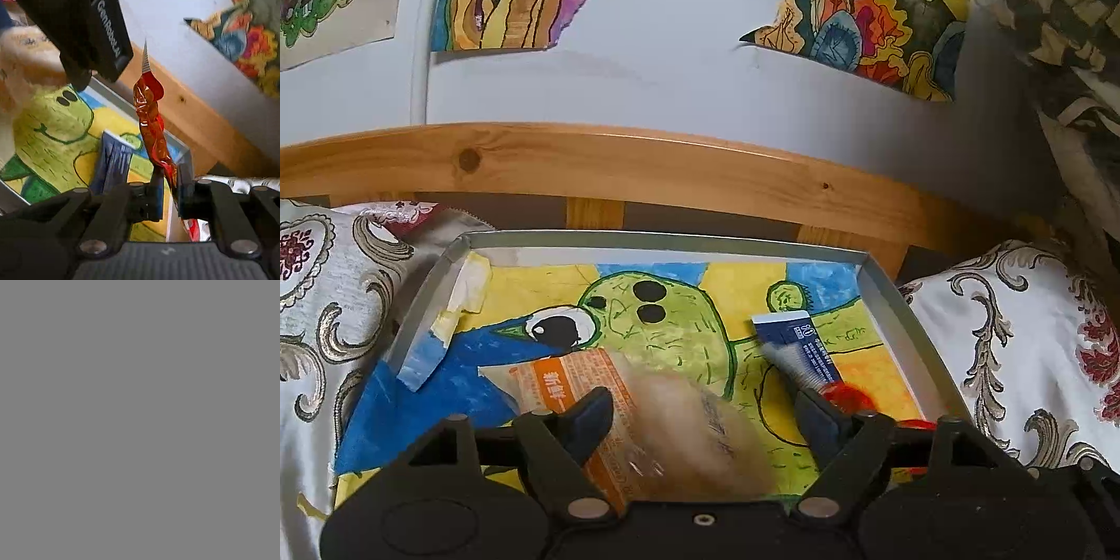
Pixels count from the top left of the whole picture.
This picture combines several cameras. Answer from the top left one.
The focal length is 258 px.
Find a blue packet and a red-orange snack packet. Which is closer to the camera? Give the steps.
Blue packet: pixel (112, 164), depth: about 25.4 cm
Red-orange snack packet: pixel (151, 119), depth: about 14.8 cm
Depths: 14.8 < 25.4
Closer: red-orange snack packet
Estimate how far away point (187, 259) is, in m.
0.052
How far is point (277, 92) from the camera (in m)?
0.446
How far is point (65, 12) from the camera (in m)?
0.084
